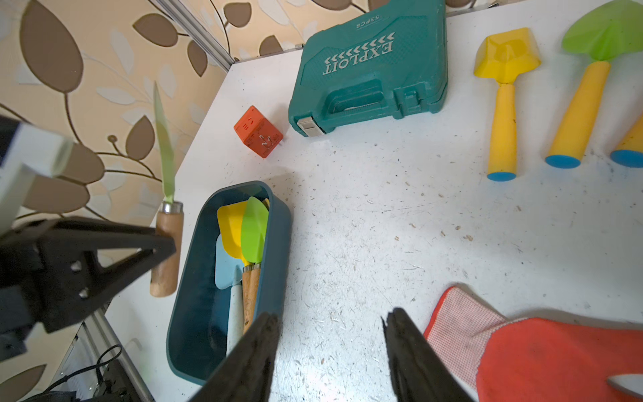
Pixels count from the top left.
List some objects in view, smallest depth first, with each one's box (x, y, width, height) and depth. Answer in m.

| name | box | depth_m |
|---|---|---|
| red cloth | [424, 287, 219, 115] | 0.183 |
| yellow toy shovel | [474, 28, 67, 153] | 0.271 |
| green plastic tool case | [288, 0, 159, 136] | 0.310 |
| dark teal plastic bin | [166, 181, 126, 204] | 0.335 |
| light blue spatula | [215, 234, 29, 120] | 0.374 |

